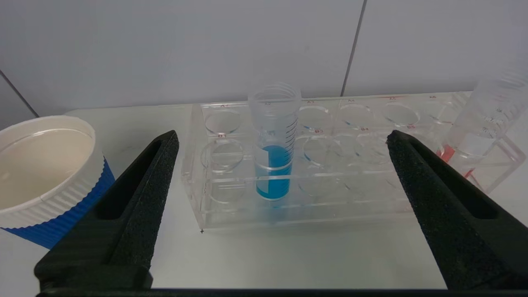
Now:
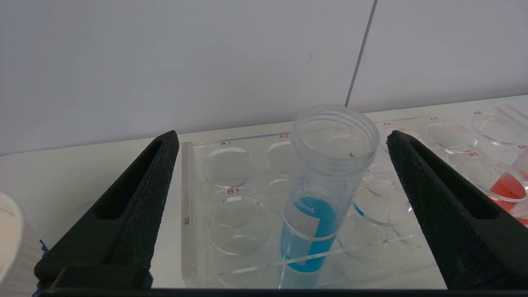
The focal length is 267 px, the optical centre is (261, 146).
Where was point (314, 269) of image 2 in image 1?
[276, 196]
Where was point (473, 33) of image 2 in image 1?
[463, 27]
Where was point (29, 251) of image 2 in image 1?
[98, 157]
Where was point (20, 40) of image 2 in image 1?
[92, 25]
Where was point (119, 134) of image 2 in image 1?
[154, 99]
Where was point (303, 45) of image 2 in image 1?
[301, 34]
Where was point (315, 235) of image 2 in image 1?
[268, 165]
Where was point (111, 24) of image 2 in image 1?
[152, 14]
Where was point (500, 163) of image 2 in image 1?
[433, 136]
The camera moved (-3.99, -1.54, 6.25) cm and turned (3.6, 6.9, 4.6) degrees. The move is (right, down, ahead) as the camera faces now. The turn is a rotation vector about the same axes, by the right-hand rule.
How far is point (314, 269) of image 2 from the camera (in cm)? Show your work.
In image 1: (276, 196)
Lens distortion: small
With the camera's turn undone = (276, 196) rotated by (-3.6, -6.9, -4.6) degrees = (249, 213)
Disparity in x = 249 - 314 = -65 px
Pixels from centre = 249 - 261 = -12 px
Depth = (focal length * move right - pixels from centre * move ahead) / disparity = (267 * (-3.99) - (-12) * 6.25) / (-65) = (-1065.33 - (-75)) / (-65) = -990.33 / (-65) = 15.2 cm
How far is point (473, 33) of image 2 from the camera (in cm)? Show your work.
In image 1: (463, 27)
Lens distortion: small
With the camera's turn undone = (463, 27) rotated by (-3.6, -6.9, -4.6) degrees = (404, 42)
Disparity in x = 404 - 473 = -69 px
Pixels from centre = 404 - 261 = 143 px
Depth = (focal length * move right - pixels from centre * move ahead) / disparity = (267 * (-3.99) - 143 * 6.25) / (-69) = (-1065.33 - 893.75) / (-69) = -1959.08 / (-69) = 28.4 cm
